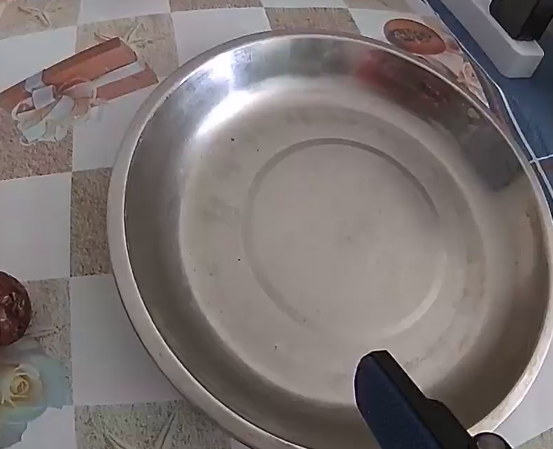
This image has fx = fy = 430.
Question: What depth does the camera see pixel 395,183 at? Answer in metres. A rough figure will do.
Answer: 0.24 meters

Question: Tell me the distance from the viewpoint to the shallow round steel dish seen at 335,234. Answer in metres. A rough figure will do.
Answer: 0.22 meters

Question: What's the distance between the shallow round steel dish seen at 335,234 and pixel 395,183? Answer in metres. A rough figure will do.
Answer: 0.05 meters

Question: Of pixel 242,42 and pixel 254,28, which lies nearer to the camera?
Answer: pixel 242,42

Question: distance from camera to pixel 334,446? Answer in metres. A rough figure will do.
Answer: 0.15 meters

Question: Pixel 284,15 to pixel 254,28, how far? Answer in metres. A rough figure will do.
Answer: 0.03 meters

Question: Check whether the distance from the camera to pixel 333,21 is below 0.1 meters.
Answer: no

